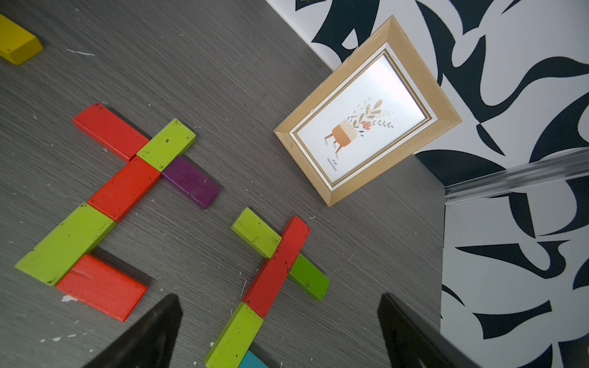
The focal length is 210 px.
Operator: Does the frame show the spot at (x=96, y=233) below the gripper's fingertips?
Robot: No.
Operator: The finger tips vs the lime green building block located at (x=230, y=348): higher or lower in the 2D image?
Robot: In the 2D image, the finger tips appear higher than the lime green building block located at (x=230, y=348).
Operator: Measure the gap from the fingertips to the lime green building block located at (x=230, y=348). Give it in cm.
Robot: Estimated at 15.9 centimeters.
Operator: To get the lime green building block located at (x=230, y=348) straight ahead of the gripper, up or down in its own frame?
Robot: It's down in the gripper's frame.
